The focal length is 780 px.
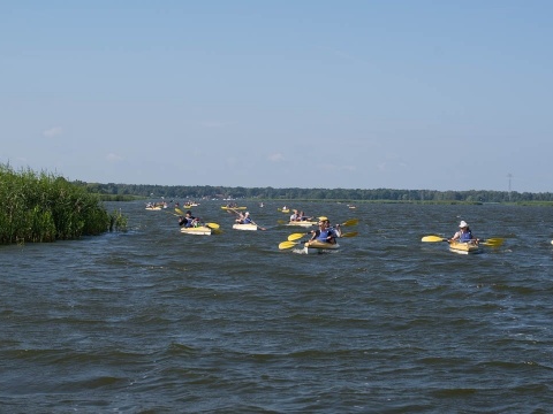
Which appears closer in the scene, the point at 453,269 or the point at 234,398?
the point at 234,398

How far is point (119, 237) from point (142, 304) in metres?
20.8

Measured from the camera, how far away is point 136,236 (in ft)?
133

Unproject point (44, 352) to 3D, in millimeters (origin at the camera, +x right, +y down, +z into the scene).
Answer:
(-3921, 2463, 13270)

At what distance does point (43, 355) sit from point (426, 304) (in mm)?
9595

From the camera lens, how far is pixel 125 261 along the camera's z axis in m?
27.8

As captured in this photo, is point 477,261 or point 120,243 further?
point 120,243

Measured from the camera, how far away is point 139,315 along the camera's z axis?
1690 centimetres

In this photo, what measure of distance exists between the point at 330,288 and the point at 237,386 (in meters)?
10.5

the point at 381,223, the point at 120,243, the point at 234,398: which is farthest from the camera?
the point at 381,223

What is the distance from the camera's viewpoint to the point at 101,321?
16.2m

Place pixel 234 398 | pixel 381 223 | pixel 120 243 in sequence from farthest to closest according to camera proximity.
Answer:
1. pixel 381 223
2. pixel 120 243
3. pixel 234 398

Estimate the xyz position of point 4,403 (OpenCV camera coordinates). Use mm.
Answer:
(-3576, 2579, 10324)

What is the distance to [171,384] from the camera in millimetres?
11412

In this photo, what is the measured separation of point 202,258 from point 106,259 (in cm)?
349

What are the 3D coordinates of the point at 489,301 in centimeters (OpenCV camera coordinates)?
(533, 238, 1945)

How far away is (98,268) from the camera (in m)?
25.3

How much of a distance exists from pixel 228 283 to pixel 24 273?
20.2 ft

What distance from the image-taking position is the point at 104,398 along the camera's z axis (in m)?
10.7

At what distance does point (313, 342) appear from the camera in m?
14.3

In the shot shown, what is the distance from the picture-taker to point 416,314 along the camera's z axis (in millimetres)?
17435

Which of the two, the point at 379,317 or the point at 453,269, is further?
the point at 453,269

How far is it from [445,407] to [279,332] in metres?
5.27
